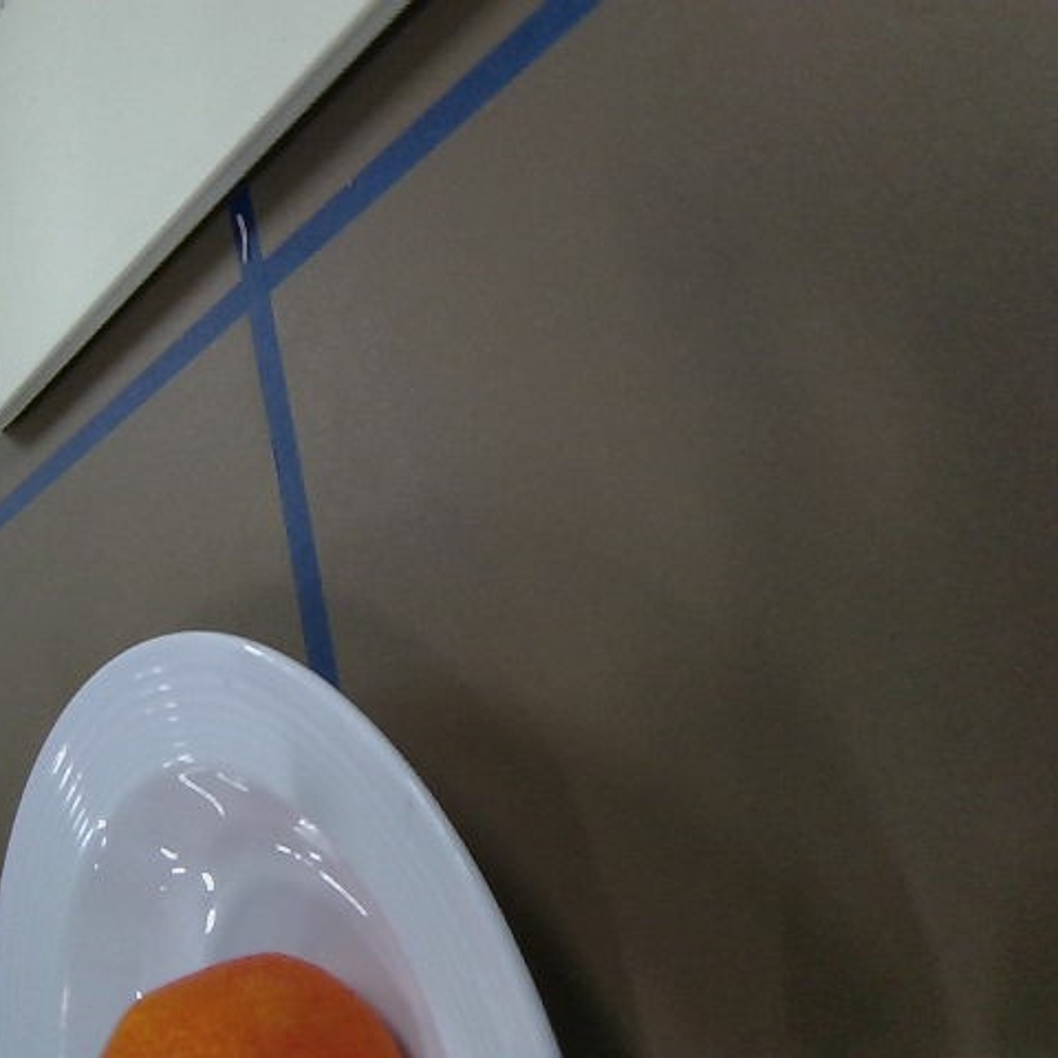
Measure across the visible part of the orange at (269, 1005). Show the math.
Actual size ≈ 4.9 cm
Edge pixels: (133, 1005), (369, 1005)
Size in pixels = 369 − 133 = 236 px
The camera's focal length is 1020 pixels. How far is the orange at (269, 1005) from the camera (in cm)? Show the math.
Depth = focal length × actual size ÷ size in pixels = 1020 × 4.9 ÷ 236 = 21.2 cm
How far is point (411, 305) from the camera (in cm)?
23.7
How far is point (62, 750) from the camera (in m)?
0.278
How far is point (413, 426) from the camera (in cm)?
23.5
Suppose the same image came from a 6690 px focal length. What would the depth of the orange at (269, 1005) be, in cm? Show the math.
Depth = focal length × actual size ÷ size in pixels = 6690 × 4.9 ÷ 236 = 138.9 cm
